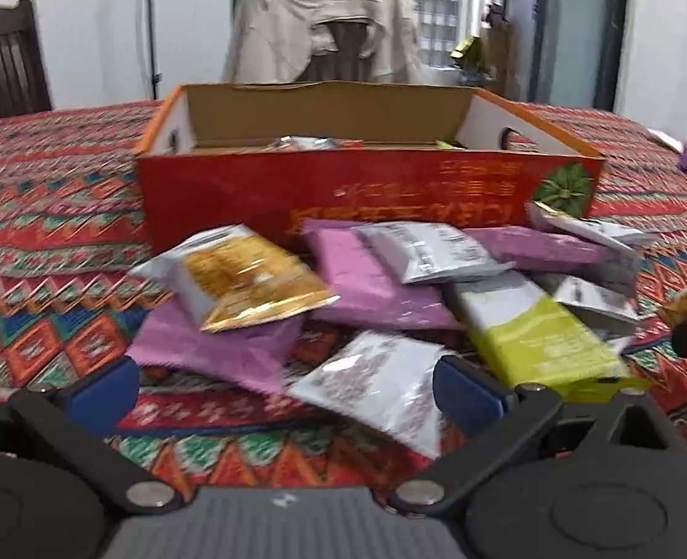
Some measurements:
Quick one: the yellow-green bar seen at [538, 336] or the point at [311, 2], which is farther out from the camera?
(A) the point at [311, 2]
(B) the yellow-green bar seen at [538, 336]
A
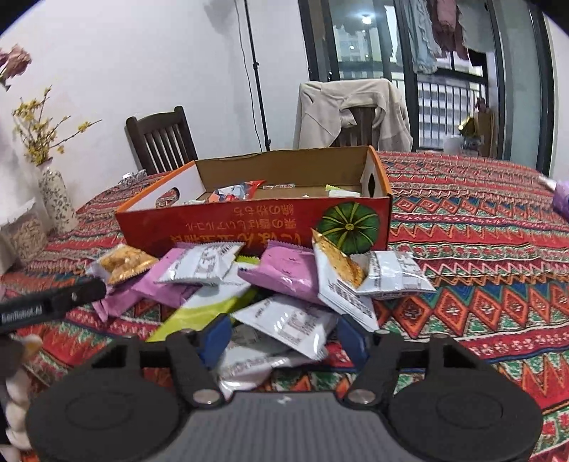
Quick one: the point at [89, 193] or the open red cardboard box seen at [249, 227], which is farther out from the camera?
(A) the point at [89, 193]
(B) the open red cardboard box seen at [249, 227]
A
